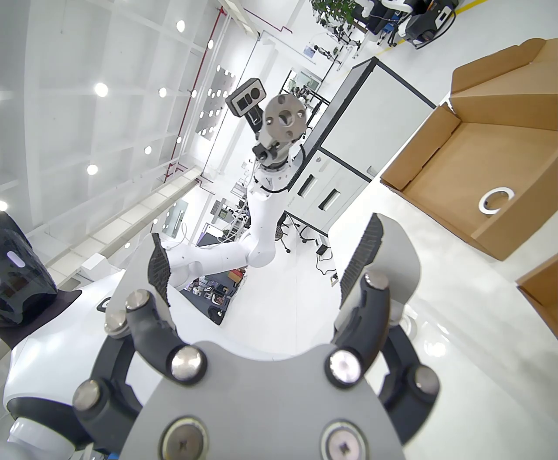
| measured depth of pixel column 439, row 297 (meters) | 0.32 |
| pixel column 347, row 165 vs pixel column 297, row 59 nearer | pixel column 347, row 165 |
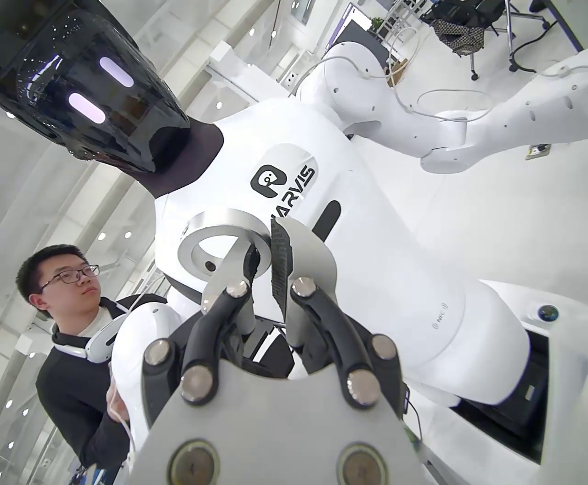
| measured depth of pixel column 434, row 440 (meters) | 0.61 |
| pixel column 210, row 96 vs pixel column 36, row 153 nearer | pixel column 36, row 153 |
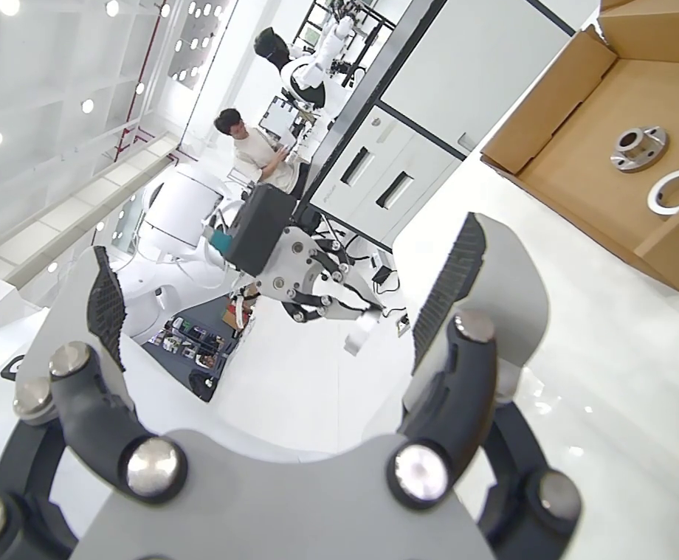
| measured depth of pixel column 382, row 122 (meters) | 0.88 |
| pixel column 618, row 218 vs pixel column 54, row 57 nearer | pixel column 618, row 218 |
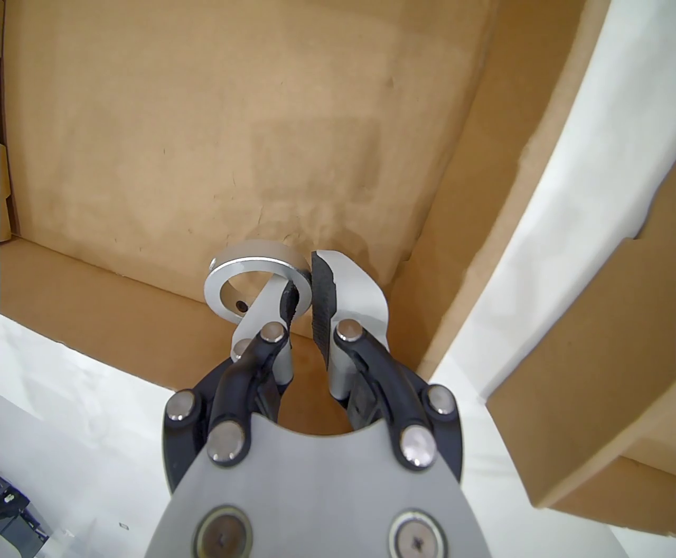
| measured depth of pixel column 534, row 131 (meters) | 0.07 |
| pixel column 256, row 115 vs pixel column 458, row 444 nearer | pixel column 458, row 444 |
